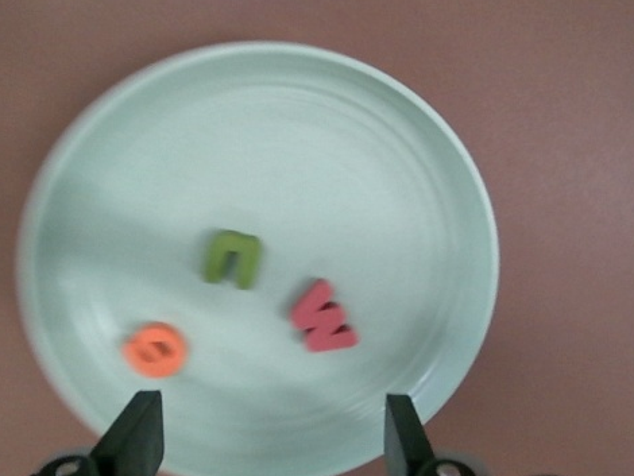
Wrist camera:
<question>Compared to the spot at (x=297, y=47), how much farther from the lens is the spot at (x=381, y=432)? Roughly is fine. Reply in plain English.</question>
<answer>Approximately 63 mm.</answer>
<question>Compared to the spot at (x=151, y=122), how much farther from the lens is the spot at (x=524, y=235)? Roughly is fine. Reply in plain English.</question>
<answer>Approximately 47 mm.</answer>
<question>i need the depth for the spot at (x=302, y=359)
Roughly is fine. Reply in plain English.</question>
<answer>Somewhere near 255 mm.</answer>
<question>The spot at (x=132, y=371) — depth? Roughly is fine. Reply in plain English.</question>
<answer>About 244 mm from the camera.</answer>
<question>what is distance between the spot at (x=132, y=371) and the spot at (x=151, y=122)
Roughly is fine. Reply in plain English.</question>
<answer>117 mm</answer>
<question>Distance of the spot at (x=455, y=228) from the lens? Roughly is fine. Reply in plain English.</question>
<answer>It's 232 mm away.</answer>
